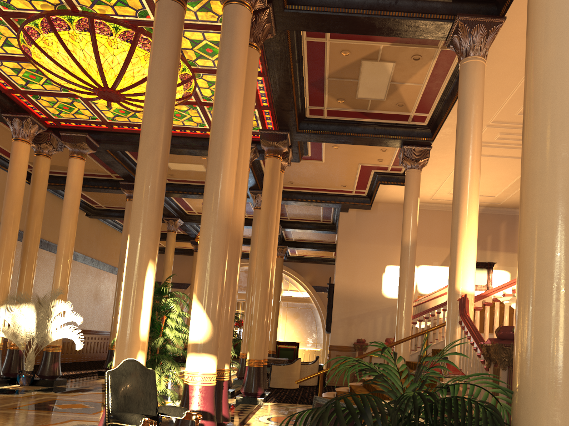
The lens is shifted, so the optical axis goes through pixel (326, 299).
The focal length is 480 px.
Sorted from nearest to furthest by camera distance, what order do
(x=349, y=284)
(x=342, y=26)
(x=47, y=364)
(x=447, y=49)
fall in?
(x=342, y=26), (x=447, y=49), (x=47, y=364), (x=349, y=284)

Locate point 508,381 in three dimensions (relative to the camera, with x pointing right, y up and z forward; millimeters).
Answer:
(1736, -765, 4478)

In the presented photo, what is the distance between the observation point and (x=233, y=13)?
5798 mm

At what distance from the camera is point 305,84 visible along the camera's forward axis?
29.8 feet

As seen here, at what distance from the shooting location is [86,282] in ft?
65.6

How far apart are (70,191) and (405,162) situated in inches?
308

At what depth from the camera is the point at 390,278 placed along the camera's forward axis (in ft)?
53.7

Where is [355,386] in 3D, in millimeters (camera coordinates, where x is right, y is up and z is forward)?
(715, -1852, 10152)

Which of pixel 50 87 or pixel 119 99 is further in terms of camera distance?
pixel 50 87

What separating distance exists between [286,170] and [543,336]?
1248cm

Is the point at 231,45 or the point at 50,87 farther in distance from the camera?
the point at 50,87

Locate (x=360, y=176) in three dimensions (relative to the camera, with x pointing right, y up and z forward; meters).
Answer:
(1.04, 3.52, 13.88)

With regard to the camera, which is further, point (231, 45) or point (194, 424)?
point (231, 45)

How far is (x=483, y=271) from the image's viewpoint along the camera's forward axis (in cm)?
1615

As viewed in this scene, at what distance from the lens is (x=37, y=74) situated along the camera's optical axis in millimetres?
9377

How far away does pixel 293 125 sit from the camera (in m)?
10.2

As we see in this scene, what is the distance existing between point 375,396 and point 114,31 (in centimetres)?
802

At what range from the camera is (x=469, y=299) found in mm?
6335

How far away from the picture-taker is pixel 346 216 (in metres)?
16.6

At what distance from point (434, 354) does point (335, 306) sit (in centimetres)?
626

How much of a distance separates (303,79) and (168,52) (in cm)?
367

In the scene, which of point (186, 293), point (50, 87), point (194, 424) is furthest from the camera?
point (186, 293)

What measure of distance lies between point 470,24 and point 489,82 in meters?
2.55
